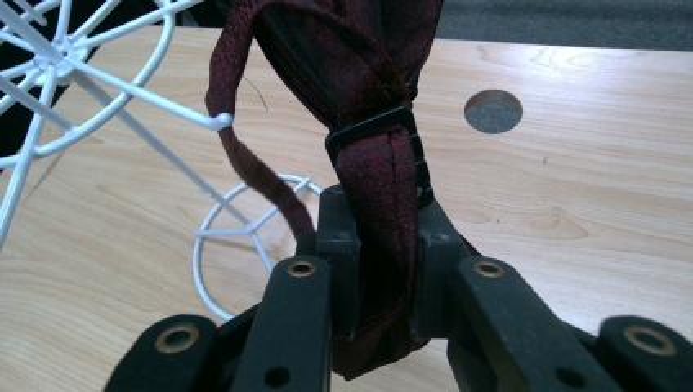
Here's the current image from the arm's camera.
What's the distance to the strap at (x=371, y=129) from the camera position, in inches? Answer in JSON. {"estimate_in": 3.1}
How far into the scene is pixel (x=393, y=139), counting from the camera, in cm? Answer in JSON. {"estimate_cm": 7.7}
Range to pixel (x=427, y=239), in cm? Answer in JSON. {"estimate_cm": 7.7}
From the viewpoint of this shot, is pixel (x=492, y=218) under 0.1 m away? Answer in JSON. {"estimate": false}
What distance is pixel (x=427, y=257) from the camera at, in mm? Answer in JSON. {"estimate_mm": 77}
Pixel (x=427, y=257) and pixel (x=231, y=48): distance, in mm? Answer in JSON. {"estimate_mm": 62}
